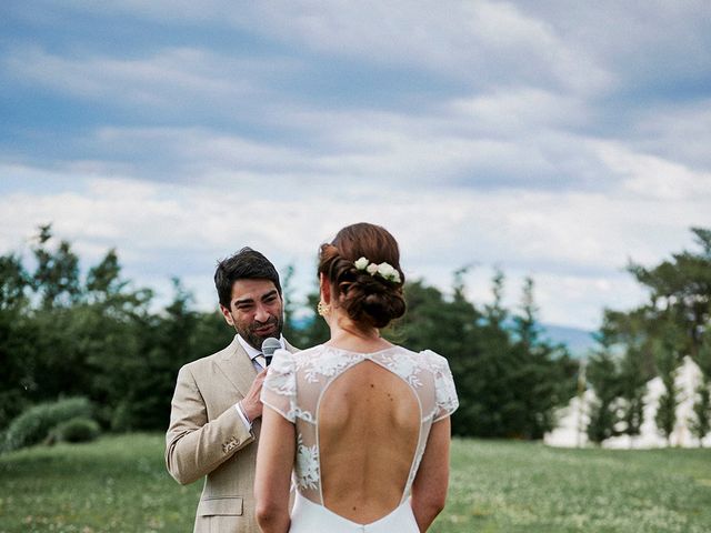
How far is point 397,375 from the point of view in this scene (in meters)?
3.16

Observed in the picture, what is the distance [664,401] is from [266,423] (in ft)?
141

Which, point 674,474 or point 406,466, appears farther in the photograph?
point 674,474

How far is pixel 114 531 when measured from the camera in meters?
12.0

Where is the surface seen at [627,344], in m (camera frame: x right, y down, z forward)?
(13.58, 3.92, 47.03)

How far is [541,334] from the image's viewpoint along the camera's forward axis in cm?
4750

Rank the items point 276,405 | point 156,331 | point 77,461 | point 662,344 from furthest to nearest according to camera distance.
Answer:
point 662,344, point 156,331, point 77,461, point 276,405

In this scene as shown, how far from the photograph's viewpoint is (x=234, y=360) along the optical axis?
405 cm

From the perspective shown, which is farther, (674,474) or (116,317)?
(116,317)

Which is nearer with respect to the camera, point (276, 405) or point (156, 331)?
point (276, 405)

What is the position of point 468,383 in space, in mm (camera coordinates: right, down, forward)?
(5302, 5511, 44219)

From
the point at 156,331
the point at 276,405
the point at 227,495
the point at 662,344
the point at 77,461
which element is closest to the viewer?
the point at 276,405

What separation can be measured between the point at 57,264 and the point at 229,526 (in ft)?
184

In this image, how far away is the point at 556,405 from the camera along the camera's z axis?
46625mm

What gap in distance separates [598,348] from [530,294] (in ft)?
14.7

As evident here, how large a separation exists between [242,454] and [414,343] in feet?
134

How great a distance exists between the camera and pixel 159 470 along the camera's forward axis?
20.1 meters

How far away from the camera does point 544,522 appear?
13906 mm

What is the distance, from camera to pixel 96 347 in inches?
1259

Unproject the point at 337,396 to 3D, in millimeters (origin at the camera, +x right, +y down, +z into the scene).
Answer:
(-60, 426, 3066)

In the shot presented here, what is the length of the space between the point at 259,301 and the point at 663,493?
54.2 feet

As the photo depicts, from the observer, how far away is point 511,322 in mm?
47438

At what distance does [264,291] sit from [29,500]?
39.4 ft
